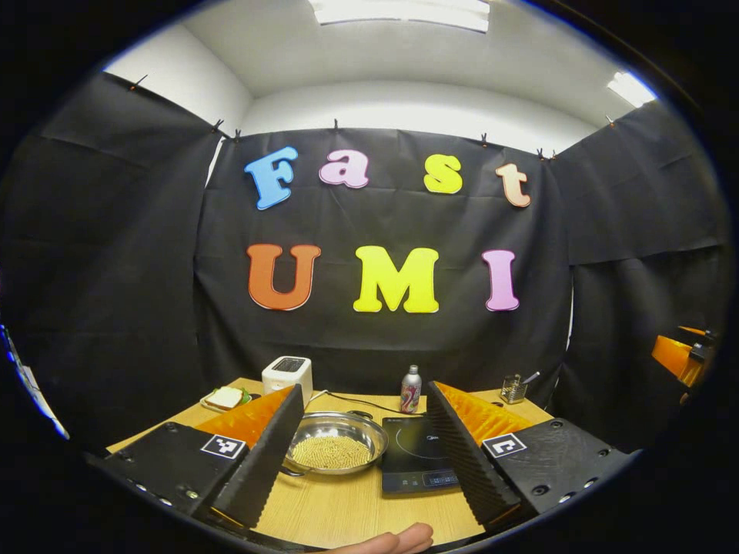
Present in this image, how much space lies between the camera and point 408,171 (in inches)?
44.74

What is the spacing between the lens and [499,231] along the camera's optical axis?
1.001 meters

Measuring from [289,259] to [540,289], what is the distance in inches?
43.41

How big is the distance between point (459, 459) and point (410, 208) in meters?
1.115

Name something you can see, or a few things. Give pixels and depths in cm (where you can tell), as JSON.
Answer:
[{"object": "round shiny metal pot", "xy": [336, 443], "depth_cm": 47.1}, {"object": "white toaster", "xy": [287, 375], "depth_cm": 61.1}, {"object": "small clear holder", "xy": [512, 389]}, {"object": "slim metal bottle", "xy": [410, 390], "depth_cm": 65.5}, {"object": "flat black induction cooktop", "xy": [412, 462], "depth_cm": 36.4}, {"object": "sandwich", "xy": [225, 398], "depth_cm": 56.0}]

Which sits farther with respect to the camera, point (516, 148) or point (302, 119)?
point (302, 119)

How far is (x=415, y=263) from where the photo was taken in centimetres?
101.1

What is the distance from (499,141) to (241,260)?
1.646 metres

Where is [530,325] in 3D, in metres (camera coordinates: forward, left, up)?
(0.869, -0.687, -0.233)

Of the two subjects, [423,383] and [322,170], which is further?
[322,170]

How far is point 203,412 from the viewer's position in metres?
0.487

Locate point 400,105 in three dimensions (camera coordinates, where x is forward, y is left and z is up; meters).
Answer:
(1.399, -0.227, 1.445)

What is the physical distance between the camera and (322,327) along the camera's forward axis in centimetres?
94.9

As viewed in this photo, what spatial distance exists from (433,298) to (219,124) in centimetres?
179.9

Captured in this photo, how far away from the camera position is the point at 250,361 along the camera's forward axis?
2.956 ft

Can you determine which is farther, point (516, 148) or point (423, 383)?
point (516, 148)

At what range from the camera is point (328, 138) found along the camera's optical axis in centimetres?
116.4

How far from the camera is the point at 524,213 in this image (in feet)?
3.241
